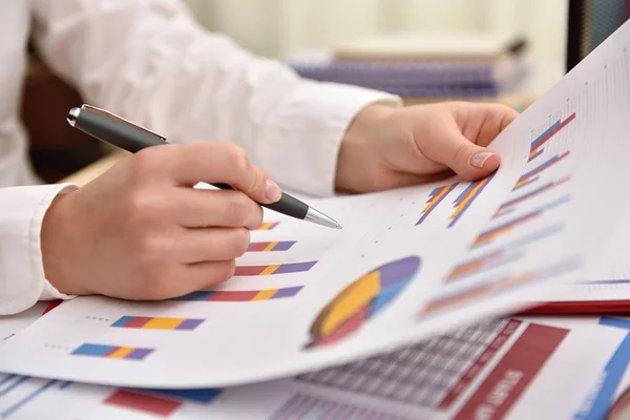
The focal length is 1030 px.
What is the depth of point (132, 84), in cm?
70.3
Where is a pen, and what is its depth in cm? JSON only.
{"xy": [147, 138], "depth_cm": 46.6}
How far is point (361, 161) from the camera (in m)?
0.58
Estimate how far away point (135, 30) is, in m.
0.72
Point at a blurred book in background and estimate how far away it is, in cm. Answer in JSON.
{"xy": [423, 66], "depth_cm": 80.4}
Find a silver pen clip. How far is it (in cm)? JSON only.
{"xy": [108, 114], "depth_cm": 46.0}
